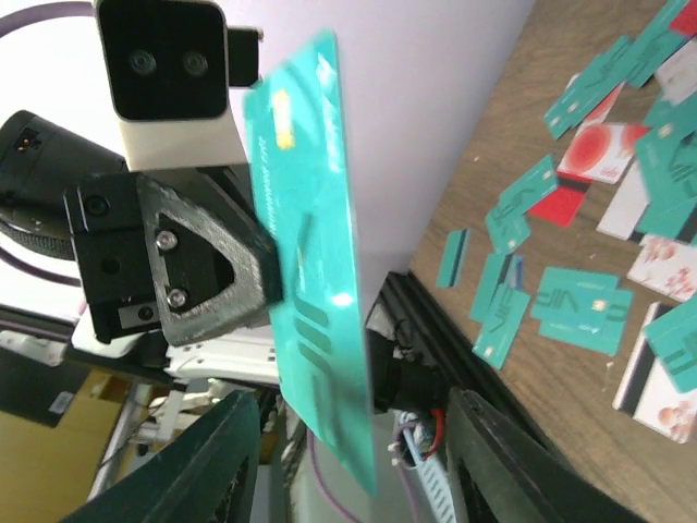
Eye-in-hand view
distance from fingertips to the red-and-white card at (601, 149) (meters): 0.429
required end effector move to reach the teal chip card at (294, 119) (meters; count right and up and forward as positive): -0.012, 0.061, 0.016
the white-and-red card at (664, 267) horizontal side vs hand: right
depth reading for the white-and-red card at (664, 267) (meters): 0.318
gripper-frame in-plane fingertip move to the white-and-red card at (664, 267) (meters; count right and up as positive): 0.237, -0.067
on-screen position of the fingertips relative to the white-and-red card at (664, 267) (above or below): below
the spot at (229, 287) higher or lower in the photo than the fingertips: higher
